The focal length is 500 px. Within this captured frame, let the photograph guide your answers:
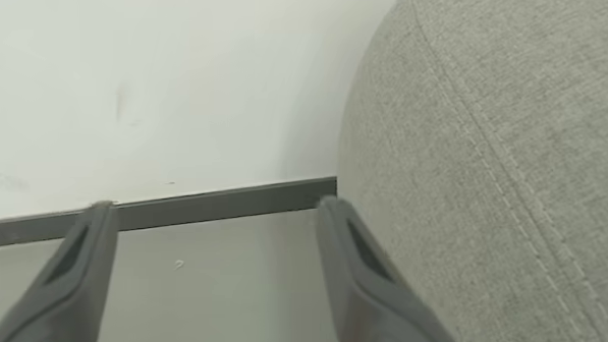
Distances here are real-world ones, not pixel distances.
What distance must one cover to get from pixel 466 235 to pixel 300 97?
32.0 centimetres

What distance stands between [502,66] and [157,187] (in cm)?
41.9

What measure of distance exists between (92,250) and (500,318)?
0.13 m

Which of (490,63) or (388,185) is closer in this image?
(490,63)

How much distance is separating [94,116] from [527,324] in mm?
426

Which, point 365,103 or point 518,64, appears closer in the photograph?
point 518,64

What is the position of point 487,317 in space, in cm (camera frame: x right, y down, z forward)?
(5.7, 4.6, 17.2)

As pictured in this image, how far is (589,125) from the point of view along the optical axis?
0.584ft

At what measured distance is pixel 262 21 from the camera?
1.415ft

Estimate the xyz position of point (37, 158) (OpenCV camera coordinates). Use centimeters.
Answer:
(-28.5, -1.6, 50.2)

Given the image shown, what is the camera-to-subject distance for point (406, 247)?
0.23m

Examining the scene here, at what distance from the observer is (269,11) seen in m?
0.43

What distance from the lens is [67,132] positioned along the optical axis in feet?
1.59

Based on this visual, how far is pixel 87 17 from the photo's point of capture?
40.5 centimetres

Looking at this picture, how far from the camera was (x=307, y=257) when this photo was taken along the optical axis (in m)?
0.56

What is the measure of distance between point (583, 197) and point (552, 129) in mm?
29

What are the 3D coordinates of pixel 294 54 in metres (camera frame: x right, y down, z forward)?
(-0.009, -0.103, 0.457)

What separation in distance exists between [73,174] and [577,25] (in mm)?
472

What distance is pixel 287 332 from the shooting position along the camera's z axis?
0.49 meters

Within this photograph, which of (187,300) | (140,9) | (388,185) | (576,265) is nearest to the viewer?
(576,265)

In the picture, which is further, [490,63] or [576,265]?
[490,63]

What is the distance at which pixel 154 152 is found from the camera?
1.692 ft

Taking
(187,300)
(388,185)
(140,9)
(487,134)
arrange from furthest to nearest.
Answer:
(187,300)
(140,9)
(388,185)
(487,134)
